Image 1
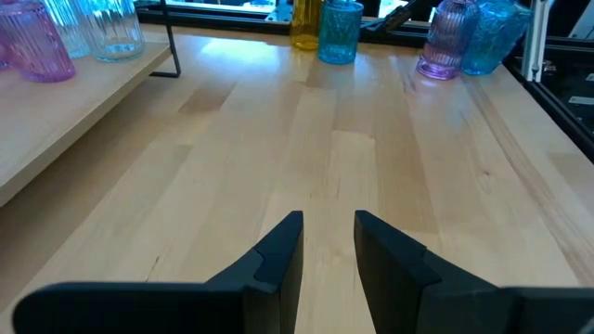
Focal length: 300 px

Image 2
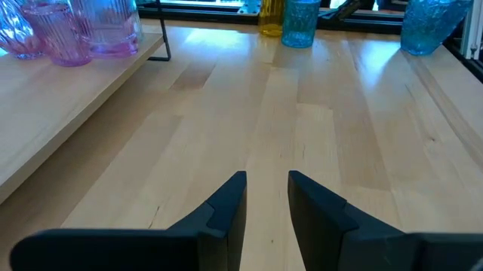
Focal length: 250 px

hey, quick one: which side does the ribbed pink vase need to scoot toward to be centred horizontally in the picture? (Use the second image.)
right
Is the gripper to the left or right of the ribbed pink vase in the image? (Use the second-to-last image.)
left
